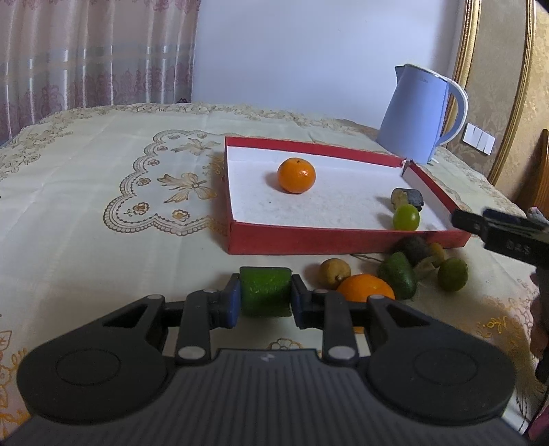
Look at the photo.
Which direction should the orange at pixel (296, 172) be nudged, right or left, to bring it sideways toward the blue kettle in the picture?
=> Right
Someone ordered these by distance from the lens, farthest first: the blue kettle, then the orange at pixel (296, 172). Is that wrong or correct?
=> Correct
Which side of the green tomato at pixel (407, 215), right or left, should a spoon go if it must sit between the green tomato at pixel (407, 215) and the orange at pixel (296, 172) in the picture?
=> Left
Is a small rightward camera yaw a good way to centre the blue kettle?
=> Yes
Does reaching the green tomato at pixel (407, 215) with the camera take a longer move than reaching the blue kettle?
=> No
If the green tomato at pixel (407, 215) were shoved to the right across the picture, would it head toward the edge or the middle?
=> The edge
